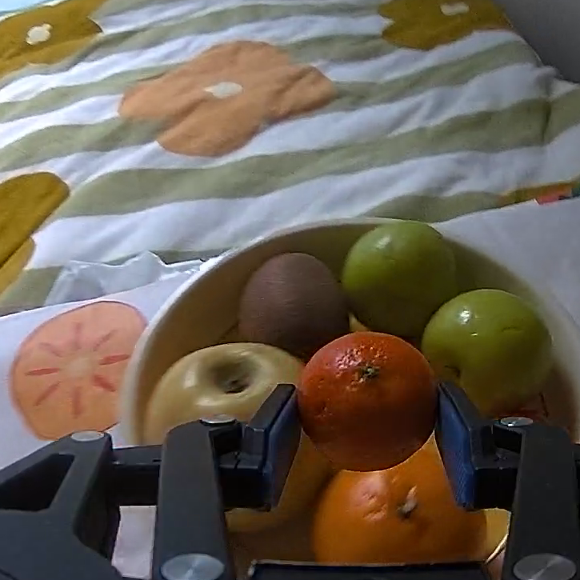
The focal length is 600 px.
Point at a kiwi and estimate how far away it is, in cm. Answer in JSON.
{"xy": [291, 301], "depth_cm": 25.9}
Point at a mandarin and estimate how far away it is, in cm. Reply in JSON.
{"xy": [367, 401], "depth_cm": 13.0}
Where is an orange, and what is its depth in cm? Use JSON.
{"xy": [399, 517], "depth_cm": 17.9}
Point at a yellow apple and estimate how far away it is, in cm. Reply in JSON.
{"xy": [219, 381], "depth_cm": 20.3}
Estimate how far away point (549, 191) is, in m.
0.65
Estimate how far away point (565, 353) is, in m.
0.26
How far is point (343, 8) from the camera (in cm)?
97.5
